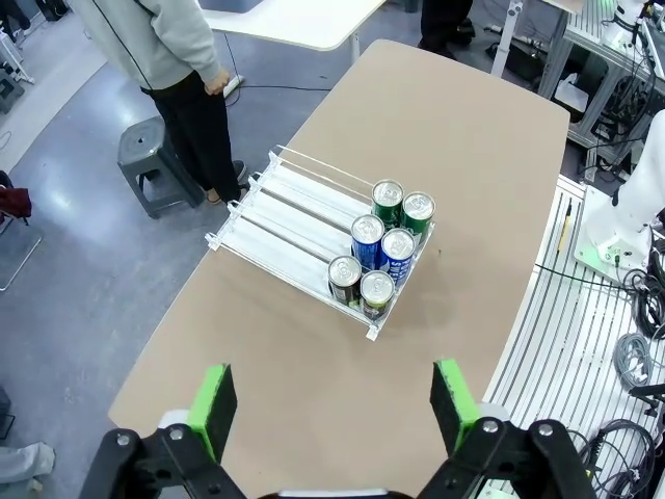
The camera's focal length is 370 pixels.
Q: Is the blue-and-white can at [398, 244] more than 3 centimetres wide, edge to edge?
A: yes
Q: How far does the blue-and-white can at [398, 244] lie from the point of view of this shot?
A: It's about 56 centimetres away.
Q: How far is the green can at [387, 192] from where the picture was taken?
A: Estimated at 60 centimetres.
